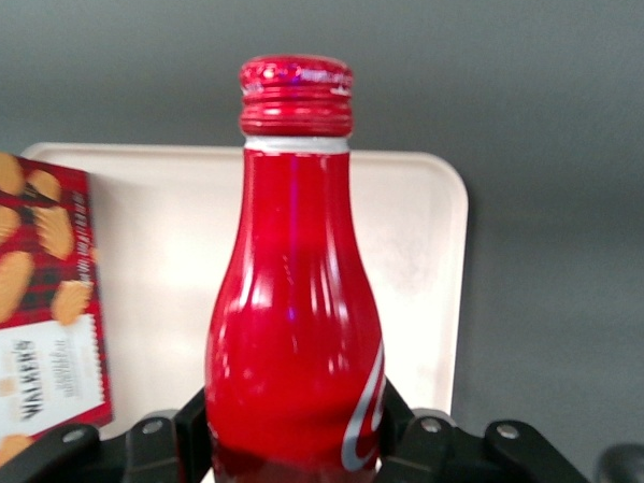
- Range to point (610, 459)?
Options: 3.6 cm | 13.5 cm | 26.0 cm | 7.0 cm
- 26.0 cm
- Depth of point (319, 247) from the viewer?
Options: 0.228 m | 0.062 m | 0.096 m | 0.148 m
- 0.096 m
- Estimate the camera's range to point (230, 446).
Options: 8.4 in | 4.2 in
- 4.2 in
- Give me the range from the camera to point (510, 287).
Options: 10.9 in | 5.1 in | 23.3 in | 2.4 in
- 10.9 in
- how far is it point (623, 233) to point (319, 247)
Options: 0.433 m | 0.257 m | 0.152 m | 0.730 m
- 0.257 m
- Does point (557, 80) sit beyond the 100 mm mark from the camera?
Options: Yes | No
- Yes
